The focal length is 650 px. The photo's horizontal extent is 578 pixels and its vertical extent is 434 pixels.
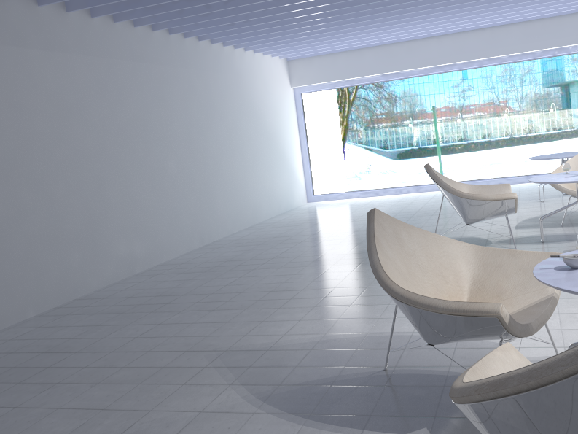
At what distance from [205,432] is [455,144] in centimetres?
1018

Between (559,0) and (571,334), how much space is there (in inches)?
249

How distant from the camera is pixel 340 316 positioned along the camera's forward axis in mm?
3980

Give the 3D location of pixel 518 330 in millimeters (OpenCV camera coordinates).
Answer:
(821, 407, 2290)

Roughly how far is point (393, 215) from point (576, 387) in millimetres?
7270

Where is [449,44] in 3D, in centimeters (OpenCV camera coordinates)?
(251, -270, 1000)

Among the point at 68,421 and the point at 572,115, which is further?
the point at 572,115

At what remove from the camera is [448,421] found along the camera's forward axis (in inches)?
94.2

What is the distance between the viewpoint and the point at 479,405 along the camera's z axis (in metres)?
1.28

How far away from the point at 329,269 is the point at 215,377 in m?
2.35

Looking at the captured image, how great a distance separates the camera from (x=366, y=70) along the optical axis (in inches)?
414

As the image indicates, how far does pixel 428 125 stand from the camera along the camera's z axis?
1204 centimetres

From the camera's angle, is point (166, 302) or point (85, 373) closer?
point (85, 373)

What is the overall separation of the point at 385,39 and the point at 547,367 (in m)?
9.42

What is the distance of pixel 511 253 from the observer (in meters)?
2.96

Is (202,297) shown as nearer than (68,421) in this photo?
No

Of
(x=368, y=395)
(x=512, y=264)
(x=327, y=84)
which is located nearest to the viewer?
(x=368, y=395)

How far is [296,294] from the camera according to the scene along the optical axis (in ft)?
15.4

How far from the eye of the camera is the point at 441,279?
2898 millimetres

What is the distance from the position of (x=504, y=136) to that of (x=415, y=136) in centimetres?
163

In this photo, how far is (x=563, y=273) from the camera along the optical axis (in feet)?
7.27

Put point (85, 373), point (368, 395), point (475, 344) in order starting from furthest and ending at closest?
1. point (85, 373)
2. point (475, 344)
3. point (368, 395)

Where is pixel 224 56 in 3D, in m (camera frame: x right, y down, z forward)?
(-0.86, -2.14, 8.63)
